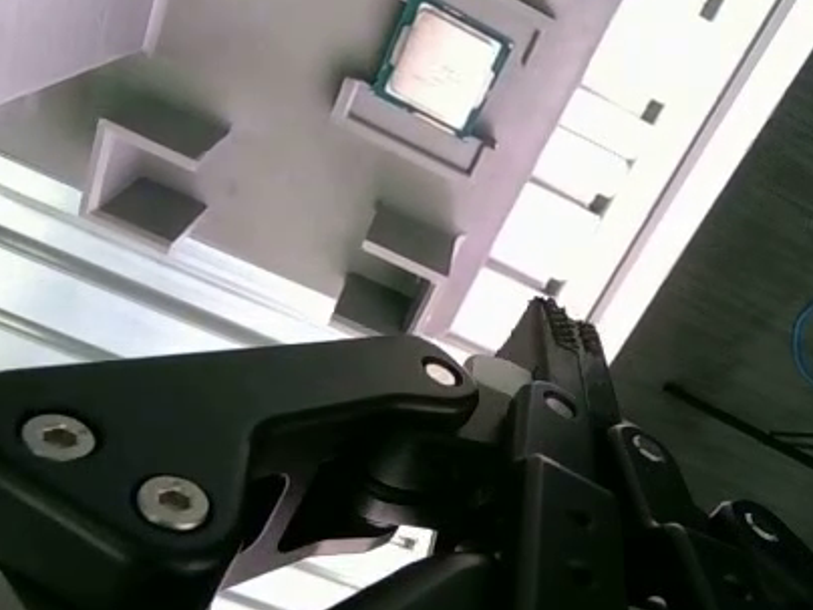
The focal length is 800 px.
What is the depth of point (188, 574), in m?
0.071
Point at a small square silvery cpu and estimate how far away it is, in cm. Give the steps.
Position in the image: (443, 65)
Opposite edges: (416, 111), (464, 16)
Apparent size = sqrt((464 - 416)^2 + (111 - 16)^2) = 106 px
Physical size: about 3.5 cm
Depth = focal length * physical size / apparent size = 800 * 3.5 / 106 = 26.4 cm
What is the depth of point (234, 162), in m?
0.305
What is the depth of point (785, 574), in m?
0.111
